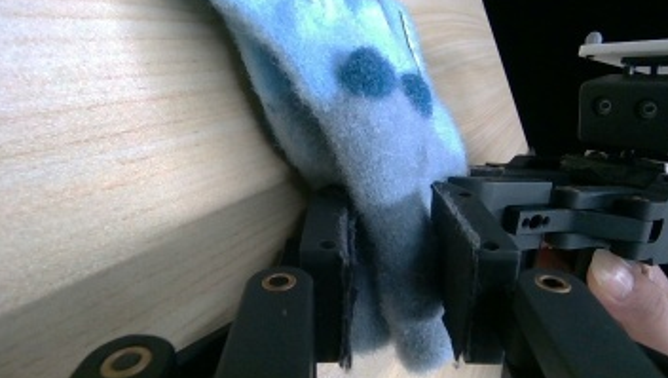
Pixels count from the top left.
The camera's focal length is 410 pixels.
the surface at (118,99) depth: 7.6 centimeters
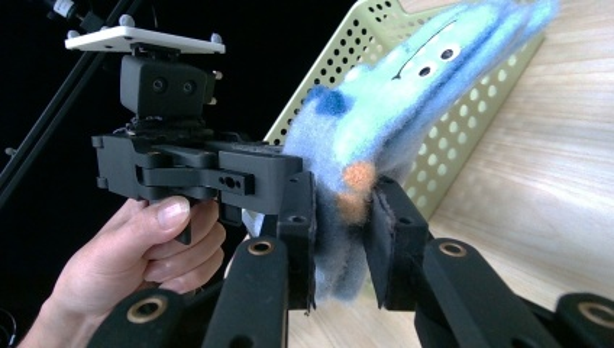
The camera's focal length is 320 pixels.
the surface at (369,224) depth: 9.3 centimeters
